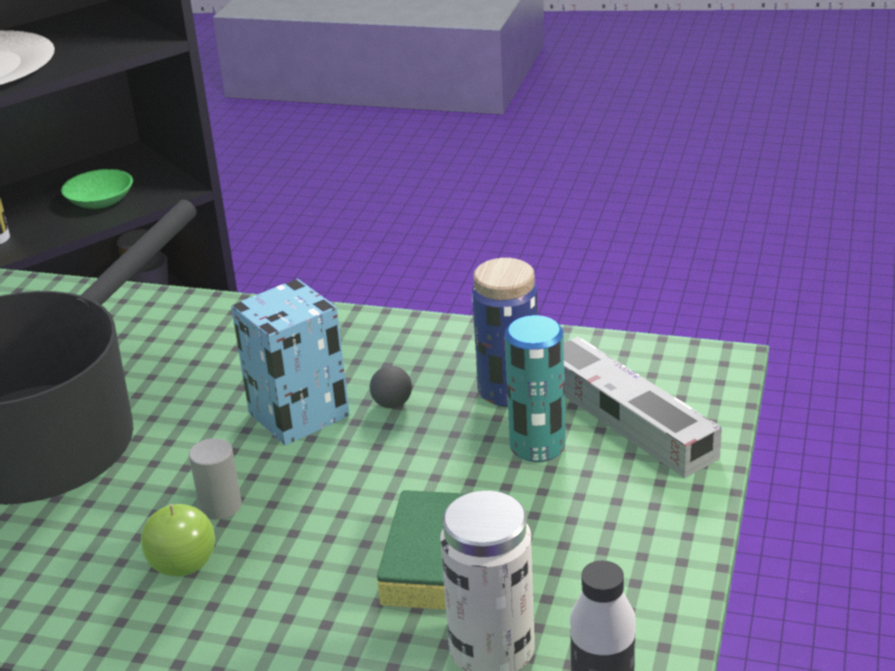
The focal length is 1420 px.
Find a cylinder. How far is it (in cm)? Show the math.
Pixel: (215, 478)
Endpoints: (208, 439), (222, 518)
Span in the image = sqrt((222 - 208)^2 + (518 - 439)^2) = 80 px
True span ≈ 7.3 cm
Distance = focal length * true span / span in the image = 1420 * 7.3 / 80 = 129.6 cm
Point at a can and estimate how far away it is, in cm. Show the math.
Pixel: (536, 388)
Endpoints: (533, 316), (537, 461)
Span in the image = sqrt((537 - 533)^2 + (461 - 316)^2) = 145 px
True span ≈ 13.9 cm
Distance = focal length * true span / span in the image = 1420 * 13.9 / 145 = 136.1 cm
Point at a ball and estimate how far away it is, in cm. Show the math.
Pixel: (391, 386)
Endpoints: (375, 401), (406, 371)
Span in the image = sqrt((406 - 375)^2 + (401 - 371)^2) = 43 px
True span ≈ 4.2 cm
Distance = focal length * true span / span in the image = 1420 * 4.2 / 43 = 138.7 cm
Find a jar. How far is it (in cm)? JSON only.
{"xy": [494, 314], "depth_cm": 135.1}
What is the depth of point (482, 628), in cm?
107.7
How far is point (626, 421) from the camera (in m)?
1.348
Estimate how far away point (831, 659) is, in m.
2.230
